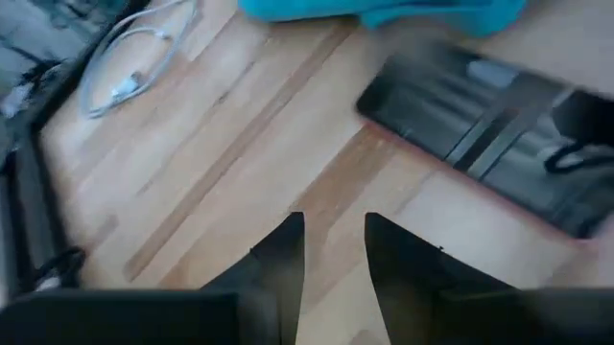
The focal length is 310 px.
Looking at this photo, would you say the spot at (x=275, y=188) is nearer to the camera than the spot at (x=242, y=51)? yep
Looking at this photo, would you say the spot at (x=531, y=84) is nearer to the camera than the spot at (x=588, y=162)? nope
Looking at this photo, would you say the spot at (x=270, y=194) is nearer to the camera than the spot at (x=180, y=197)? yep
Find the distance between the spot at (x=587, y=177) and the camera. approx. 6.0 inches
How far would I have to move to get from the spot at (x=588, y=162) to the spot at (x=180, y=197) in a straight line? approx. 11.1 inches
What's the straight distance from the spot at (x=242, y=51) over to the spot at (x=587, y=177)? approx. 11.4 inches
